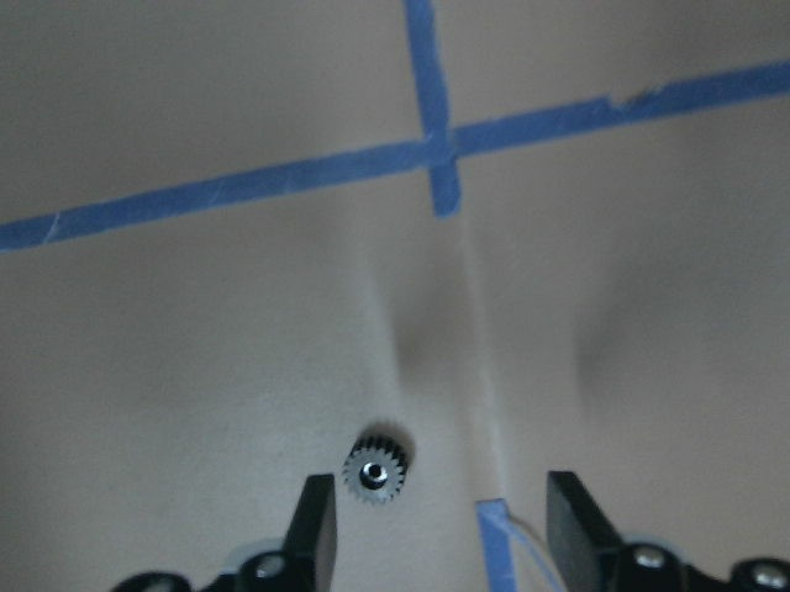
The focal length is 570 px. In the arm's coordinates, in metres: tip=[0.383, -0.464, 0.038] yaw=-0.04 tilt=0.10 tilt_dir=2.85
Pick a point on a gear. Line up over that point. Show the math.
Gear: at (374, 472)
Going straight down, the gripper lands at: (443, 444)
Offset right in the image ≈ -0.026 m
Offset up in the image ≈ -0.010 m
Image right, in the arm's axes = (cos(yaw), sin(yaw)) = (cos(-0.04), sin(-0.04)) = (0.999, -0.040)
Image up, in the arm's axes = (-sin(yaw), cos(yaw)) = (0.040, 0.999)
Move = offset right × image right + offset up × image up = -0.026 × (0.999, -0.040) + (-0.010) × (0.040, 0.999) = (-0.026, -0.009) m
Goal = tip + move = (0.383, -0.464) + (-0.026, -0.009) = (0.357, -0.473) m
Distance to move = √((-0.026)² + (-0.009)²) = 0.028 m
Lined up to begin with (within 0.02 m)? 0.028 ≥ 0.02, so no
